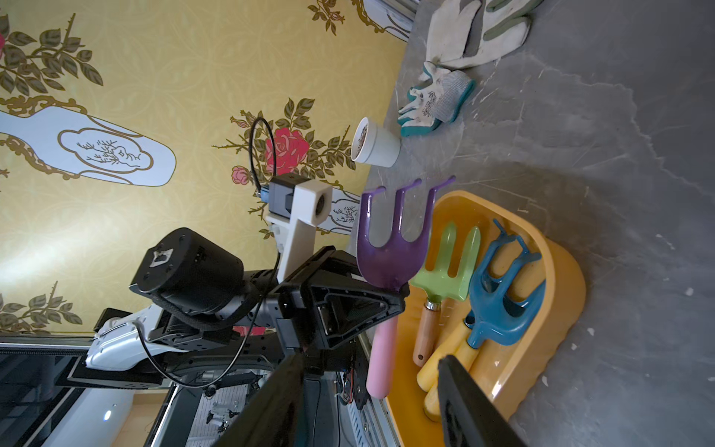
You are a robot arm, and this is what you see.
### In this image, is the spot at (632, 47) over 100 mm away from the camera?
yes

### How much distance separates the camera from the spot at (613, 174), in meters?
The camera is 0.205 m from the spot at (613, 174).

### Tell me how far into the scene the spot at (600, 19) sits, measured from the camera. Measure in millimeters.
It's 241 mm away.

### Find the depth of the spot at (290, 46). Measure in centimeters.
61.9 cm from the camera.

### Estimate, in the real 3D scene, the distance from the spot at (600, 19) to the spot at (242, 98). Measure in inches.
The distance is about 25.3 in.

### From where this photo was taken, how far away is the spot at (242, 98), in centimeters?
I'd estimate 60.7 cm.

